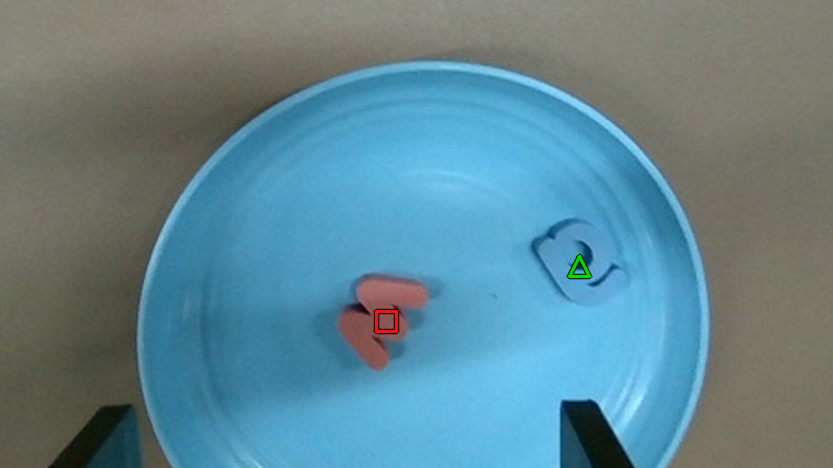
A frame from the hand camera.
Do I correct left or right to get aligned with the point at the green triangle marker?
right
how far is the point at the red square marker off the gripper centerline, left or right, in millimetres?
right by 7 millimeters
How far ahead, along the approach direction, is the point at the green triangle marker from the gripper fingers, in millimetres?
96 millimeters
